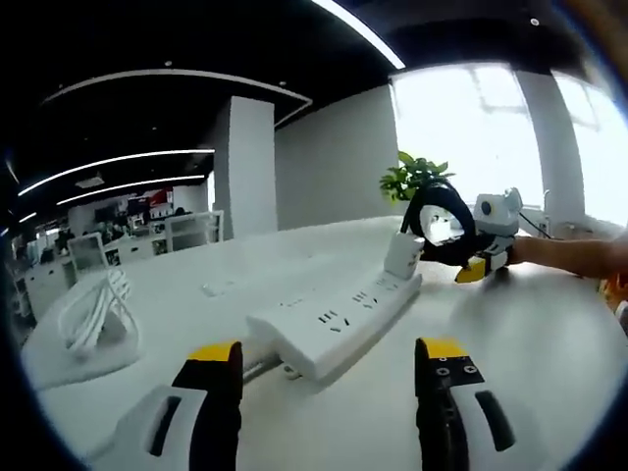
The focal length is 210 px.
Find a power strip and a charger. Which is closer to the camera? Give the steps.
Power strip: at (339, 316), depth ≈ 16.1 cm
Charger: at (403, 254), depth ≈ 23.0 cm
Comparison: 16.1 < 23.0
Answer: power strip
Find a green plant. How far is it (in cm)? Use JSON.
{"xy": [412, 177], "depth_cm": 83.5}
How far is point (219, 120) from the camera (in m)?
2.240
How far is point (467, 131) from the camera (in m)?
1.602
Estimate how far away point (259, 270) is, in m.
0.376
